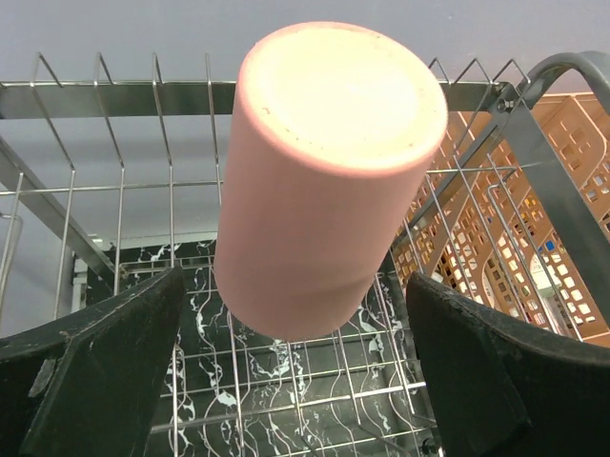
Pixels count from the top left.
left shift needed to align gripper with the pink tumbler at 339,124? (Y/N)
N
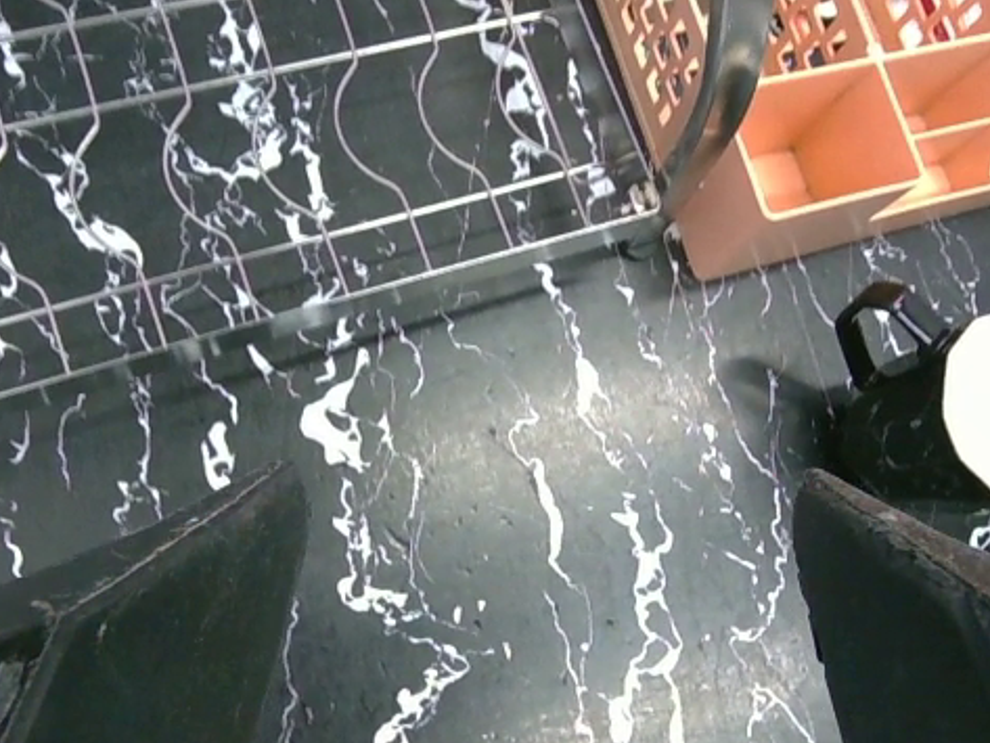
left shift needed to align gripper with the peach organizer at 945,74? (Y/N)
N
